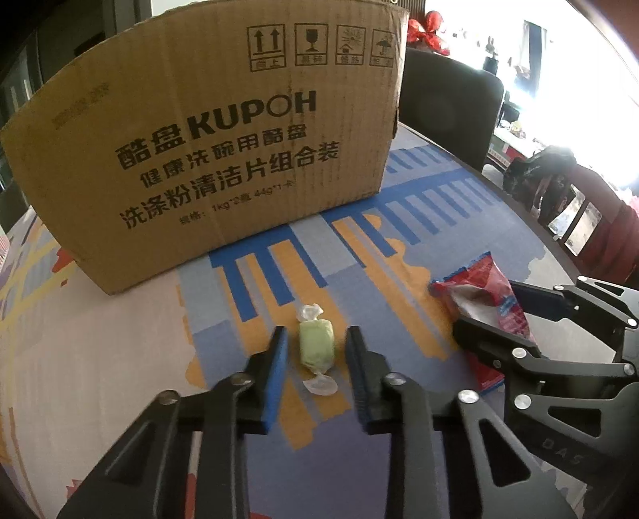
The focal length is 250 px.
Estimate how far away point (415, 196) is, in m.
0.197
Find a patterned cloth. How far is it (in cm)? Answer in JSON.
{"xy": [378, 246], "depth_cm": 16.4}
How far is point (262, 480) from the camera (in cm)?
8.4
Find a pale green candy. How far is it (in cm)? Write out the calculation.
Pixel: (316, 334)
Edges: (317, 319), (317, 372)
Size in pixels = 372 − 319 = 53 px
Physical size ≈ 2.7 cm
Distance = focal length × physical size ÷ size in pixels = 250 × 2.7 ÷ 53 = 12.7 cm
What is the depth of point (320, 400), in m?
0.109
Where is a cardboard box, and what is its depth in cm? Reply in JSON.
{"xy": [211, 125], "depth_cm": 9.2}
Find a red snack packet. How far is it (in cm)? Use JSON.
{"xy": [475, 290], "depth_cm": 12.5}
